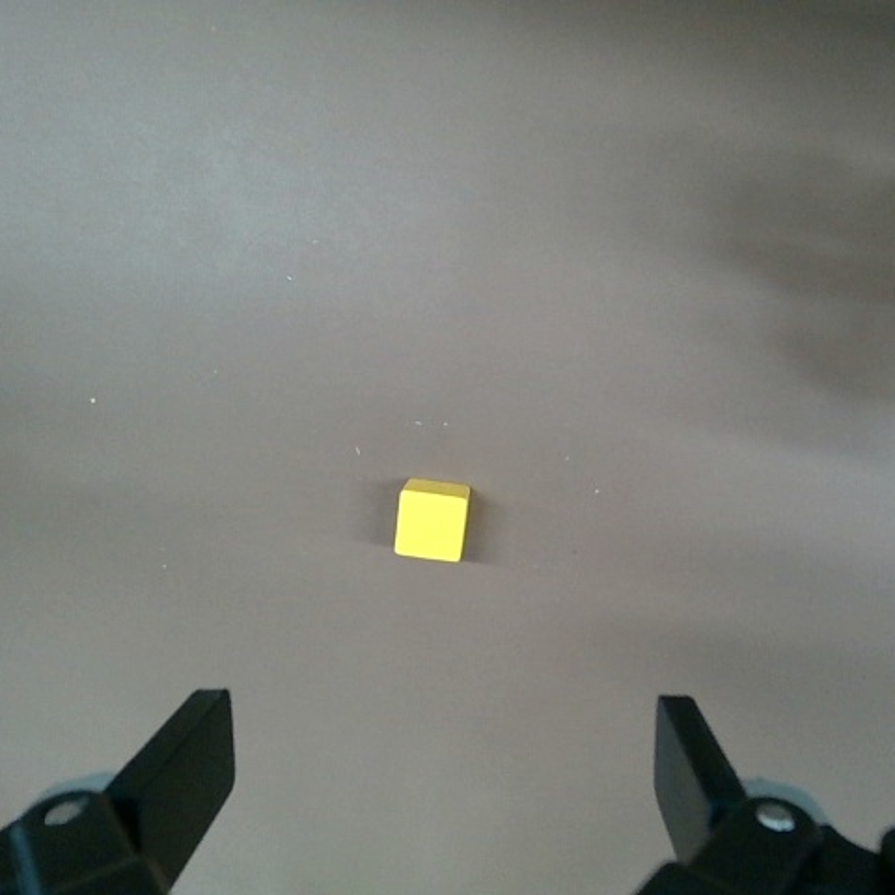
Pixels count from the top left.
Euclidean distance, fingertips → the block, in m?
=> roughly 0.375 metres
